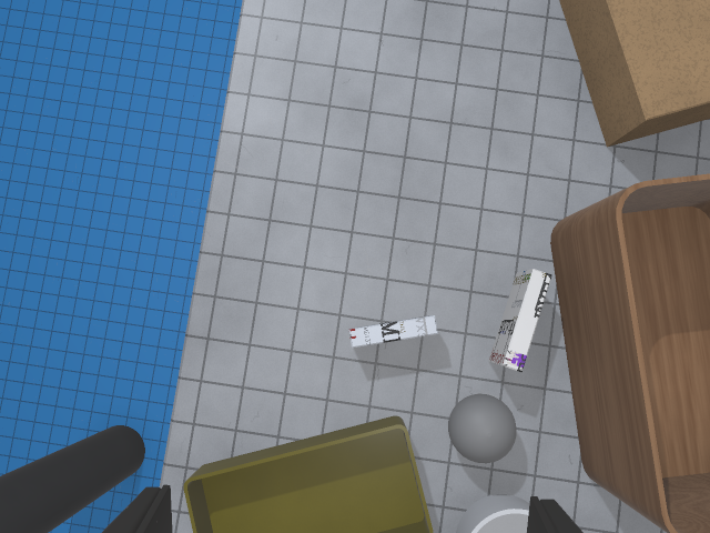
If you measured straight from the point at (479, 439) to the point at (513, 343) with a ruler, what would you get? roughly 55 millimeters
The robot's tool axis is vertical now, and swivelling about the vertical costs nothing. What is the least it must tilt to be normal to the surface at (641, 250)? roughly 0°
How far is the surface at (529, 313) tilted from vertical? roughly 90°
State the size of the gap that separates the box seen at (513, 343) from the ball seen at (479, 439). roughly 18 millimeters
